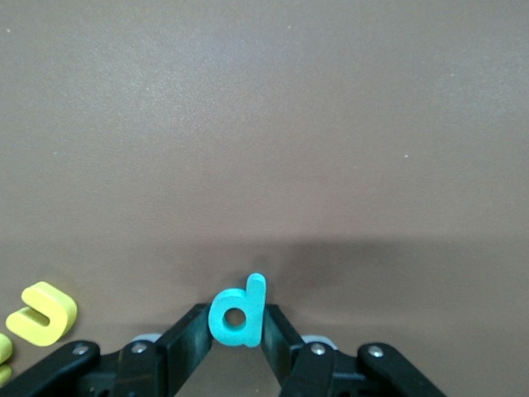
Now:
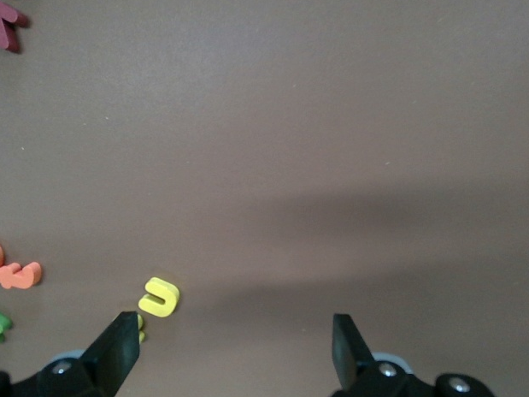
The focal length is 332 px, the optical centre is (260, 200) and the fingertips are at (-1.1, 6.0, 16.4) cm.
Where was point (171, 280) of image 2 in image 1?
[67, 289]
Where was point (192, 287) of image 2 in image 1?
[98, 305]
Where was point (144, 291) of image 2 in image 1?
[20, 302]
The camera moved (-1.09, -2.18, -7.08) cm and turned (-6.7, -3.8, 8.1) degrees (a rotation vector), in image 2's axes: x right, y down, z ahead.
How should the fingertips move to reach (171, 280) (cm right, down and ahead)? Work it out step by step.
Match in image 1: (67, 289)
Lens distortion: small
Corrected for the turn = (67, 289) rotated by (6.7, 3.8, -8.1) degrees = (111, 269)
Shift in x = 111 − 171 = -60 px
Pixels from centre = 111 − 260 = -149 px
Depth = (focal length × move right − pixels from centre × move ahead) / shift = (332 × (-1.09) − (-149) × (-7.08)) / (-60) = (-361.88 − 1054.92) / (-60) = -1416.8 / (-60) = 23.6 cm
Right of the camera = (x − centre x) × depth / focal length = (171 − 260) × 23.6 / 332 = -6.3 cm
Down from the camera = (y − centre y) × depth / focal length = (280 − 200) × 23.6 / 332 = 5.7 cm
From the fingertips = (right, down, depth) − fingertips = (-6.3, 5.7, 23.6) − (-1.1, 6.0, 16.4) = (-5.2, -0.3, 7.2) cm
Would closing now pinch that exact spot? no
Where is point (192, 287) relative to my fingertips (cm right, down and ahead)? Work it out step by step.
Match in image 1: (98, 305)
Lens distortion: small
Corrected for the turn = (98, 305) rotated by (6.7, 3.8, -8.1) degrees = (142, 280)
Shift in x = 142 − 192 = -50 px
Pixels from centre = 142 − 260 = -118 px
Depth = (focal length × move right − pixels from centre × move ahead) / shift = (332 × (-1.09) − (-118) × (-7.08)) / (-50) = (-361.88 − 835.44) / (-50) = -1197.32 / (-50) = 23.9 cm
Right of the camera = (x − centre x) × depth / focal length = (192 − 260) × 23.9 / 332 = -4.9 cm
Down from the camera = (y − centre y) × depth / focal length = (287 − 200) × 23.9 / 332 = 6.3 cm
From the fingertips = (right, down, depth) − fingertips = (-4.9, 6.3, 23.9) − (-1.1, 6.0, 16.4) = (-3.8, 0.3, 7.5) cm
Would closing now pinch that exact spot? no
